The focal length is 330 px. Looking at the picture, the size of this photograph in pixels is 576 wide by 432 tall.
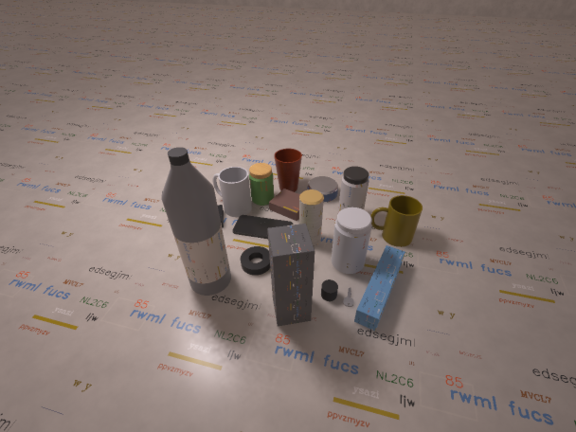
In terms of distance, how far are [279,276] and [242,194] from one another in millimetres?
350

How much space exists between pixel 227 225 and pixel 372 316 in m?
0.427

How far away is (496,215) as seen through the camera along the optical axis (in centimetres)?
86.9

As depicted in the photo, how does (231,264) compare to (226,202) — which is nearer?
(231,264)

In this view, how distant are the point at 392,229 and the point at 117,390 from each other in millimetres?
621

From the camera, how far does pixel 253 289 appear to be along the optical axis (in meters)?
0.702

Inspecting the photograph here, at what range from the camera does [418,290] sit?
693mm

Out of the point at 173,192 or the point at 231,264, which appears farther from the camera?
the point at 231,264

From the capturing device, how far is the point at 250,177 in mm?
867

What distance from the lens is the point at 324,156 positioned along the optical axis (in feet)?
3.622

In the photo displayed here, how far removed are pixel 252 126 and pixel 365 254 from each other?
77.6 centimetres

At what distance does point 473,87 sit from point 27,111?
77.41 inches

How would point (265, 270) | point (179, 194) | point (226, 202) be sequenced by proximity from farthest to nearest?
point (226, 202) → point (265, 270) → point (179, 194)

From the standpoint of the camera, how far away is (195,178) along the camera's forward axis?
1.776 feet

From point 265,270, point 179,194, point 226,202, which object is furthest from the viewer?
point 226,202

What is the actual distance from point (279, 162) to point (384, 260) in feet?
1.228

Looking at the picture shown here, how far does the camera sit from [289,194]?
0.903m

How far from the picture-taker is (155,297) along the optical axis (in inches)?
27.22

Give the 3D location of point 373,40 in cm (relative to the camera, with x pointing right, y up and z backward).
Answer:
(56.9, 116.7, -222.1)

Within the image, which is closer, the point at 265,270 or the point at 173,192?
the point at 173,192

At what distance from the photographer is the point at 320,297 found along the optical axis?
684 mm

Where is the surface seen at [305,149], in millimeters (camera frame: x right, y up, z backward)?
(60, 228, -1143)

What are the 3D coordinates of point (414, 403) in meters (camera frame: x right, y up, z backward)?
(0.202, -0.299, -0.528)
